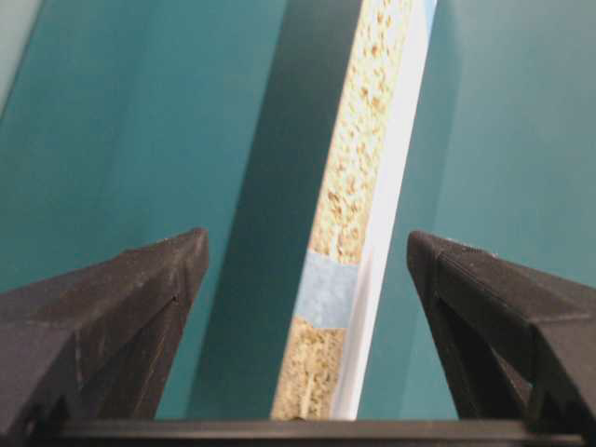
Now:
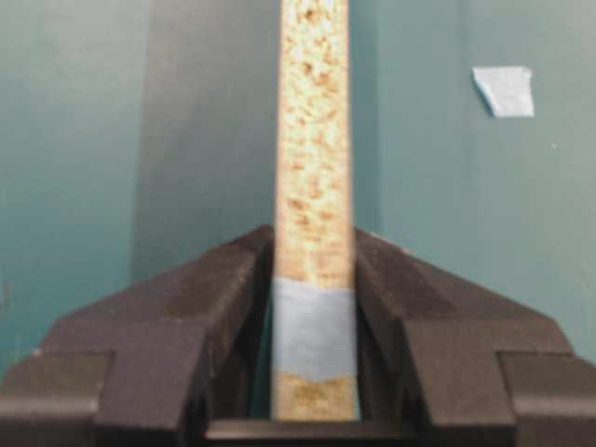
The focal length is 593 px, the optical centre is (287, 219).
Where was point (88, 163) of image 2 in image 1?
out of view
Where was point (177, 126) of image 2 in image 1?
out of view
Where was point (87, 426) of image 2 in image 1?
out of view
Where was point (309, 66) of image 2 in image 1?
moved
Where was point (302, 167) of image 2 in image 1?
moved
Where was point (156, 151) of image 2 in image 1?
out of view
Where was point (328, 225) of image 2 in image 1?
moved
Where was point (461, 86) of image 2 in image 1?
out of view
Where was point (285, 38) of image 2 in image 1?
moved
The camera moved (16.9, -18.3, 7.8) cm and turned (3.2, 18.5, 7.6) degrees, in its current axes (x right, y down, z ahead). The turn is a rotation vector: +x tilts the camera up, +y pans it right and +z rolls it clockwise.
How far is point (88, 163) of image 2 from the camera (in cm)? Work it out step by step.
In image 1: out of view, so can't triangulate
Estimated depth ~ 18.3 cm
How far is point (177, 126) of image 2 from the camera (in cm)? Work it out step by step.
In image 1: out of view, so can't triangulate
Estimated depth ~ 18.7 cm
